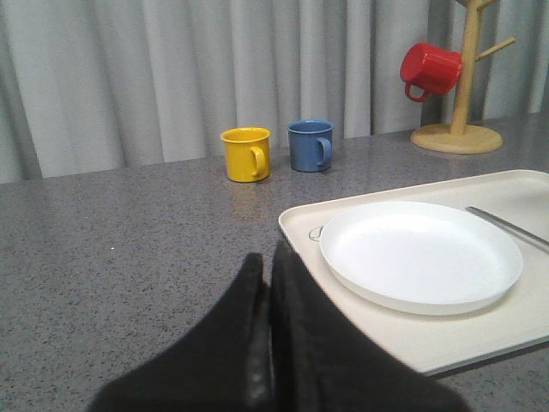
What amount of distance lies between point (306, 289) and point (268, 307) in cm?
1.5

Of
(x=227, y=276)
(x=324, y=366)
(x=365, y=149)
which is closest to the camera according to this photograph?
(x=324, y=366)

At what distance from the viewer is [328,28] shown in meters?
0.753

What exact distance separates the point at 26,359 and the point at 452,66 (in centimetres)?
67.0

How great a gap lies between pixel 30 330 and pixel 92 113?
420 mm

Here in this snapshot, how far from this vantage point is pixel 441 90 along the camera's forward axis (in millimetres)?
694

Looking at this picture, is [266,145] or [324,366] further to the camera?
[266,145]

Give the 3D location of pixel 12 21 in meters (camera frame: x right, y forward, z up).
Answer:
(-0.381, 0.613, 0.240)

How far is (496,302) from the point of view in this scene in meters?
0.353

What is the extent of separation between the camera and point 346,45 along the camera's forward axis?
777mm

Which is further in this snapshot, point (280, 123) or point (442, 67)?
point (280, 123)

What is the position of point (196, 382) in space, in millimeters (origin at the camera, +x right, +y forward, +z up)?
(-11, 58, -27)

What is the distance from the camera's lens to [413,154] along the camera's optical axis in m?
0.719

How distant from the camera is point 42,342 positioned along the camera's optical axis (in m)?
0.343

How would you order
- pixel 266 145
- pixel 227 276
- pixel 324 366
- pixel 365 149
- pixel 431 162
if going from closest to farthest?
1. pixel 324 366
2. pixel 227 276
3. pixel 266 145
4. pixel 431 162
5. pixel 365 149

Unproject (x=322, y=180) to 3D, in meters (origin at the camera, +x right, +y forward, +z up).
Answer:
(0.072, 0.632, 0.009)

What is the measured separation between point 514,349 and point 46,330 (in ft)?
1.204

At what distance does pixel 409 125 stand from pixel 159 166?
0.496 meters

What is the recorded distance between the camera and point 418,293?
0.368 metres

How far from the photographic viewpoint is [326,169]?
67.3 cm

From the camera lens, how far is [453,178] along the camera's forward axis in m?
0.612

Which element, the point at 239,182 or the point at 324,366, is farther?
the point at 239,182

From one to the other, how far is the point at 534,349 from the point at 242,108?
0.572 metres
